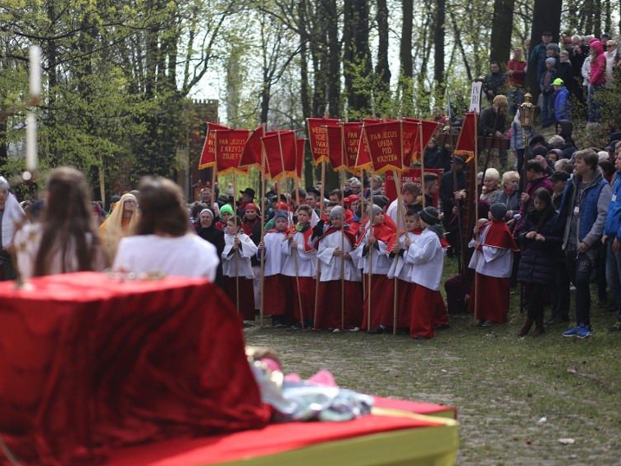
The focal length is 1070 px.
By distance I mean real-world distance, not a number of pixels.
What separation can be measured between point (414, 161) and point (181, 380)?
1154 centimetres

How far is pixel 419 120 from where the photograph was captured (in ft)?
52.2

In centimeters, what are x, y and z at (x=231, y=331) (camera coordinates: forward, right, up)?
(611, -45, -56)

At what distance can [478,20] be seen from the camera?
37.3 m

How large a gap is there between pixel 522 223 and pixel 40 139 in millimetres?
14687

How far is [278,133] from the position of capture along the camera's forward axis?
17.3 metres

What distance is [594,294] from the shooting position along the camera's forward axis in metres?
15.8

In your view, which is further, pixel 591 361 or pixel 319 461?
pixel 591 361

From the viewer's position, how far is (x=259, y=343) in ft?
49.0

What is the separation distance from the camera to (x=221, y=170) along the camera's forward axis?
58.2 ft

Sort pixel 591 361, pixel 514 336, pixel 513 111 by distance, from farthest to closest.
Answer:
pixel 513 111, pixel 514 336, pixel 591 361

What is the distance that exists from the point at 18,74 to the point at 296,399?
20.7 metres

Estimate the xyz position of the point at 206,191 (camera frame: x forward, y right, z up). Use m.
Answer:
(22.50, -2.18, 0.87)

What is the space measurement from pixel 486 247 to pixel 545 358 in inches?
137

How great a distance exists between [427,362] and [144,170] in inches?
1074

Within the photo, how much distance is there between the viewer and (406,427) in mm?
6335

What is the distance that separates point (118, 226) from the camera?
42.0 feet

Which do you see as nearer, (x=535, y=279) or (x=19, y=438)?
(x=19, y=438)

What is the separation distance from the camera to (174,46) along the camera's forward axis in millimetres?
37630

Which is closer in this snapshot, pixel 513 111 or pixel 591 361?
pixel 591 361

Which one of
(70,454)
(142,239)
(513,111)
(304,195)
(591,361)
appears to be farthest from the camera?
(513,111)

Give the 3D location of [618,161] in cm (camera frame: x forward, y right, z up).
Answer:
(1253, 359, 84)

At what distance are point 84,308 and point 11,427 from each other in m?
0.80
